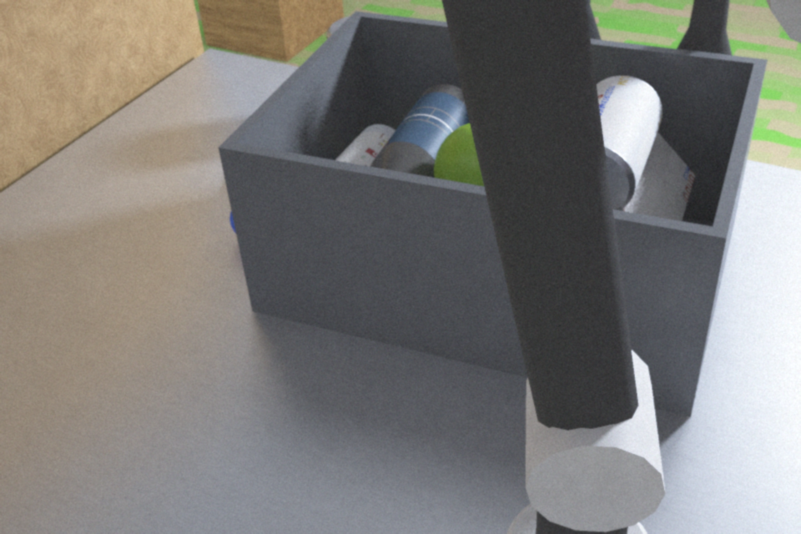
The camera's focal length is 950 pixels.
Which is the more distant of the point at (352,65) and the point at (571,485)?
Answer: The point at (352,65)
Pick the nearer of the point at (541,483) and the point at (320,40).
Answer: The point at (541,483)
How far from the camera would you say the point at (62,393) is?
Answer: 0.774 m
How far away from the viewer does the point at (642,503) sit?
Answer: 0.497 m
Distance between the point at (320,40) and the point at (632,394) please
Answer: 2.356 m
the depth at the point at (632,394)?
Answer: 0.486 m
